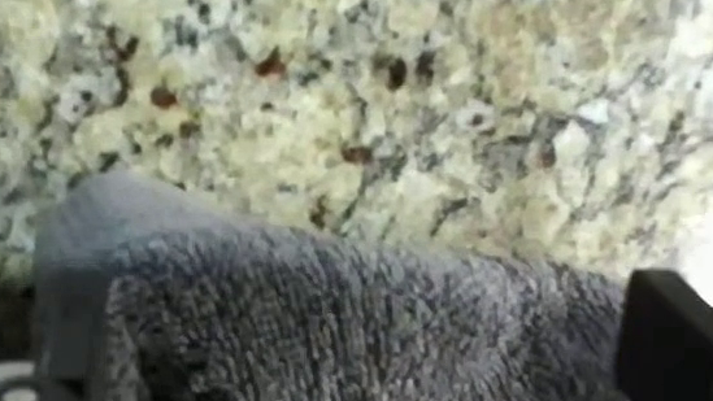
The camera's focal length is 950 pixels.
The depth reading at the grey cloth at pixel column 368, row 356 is 18.3 cm.
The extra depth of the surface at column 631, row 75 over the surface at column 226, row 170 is 3.4 cm.
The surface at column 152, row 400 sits 16.7 cm from the camera.
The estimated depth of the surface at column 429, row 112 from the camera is 20.8 cm.
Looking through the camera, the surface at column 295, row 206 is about 20.1 cm away.
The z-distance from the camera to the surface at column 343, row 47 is 19.5 cm.
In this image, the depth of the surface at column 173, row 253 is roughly 16.6 cm.
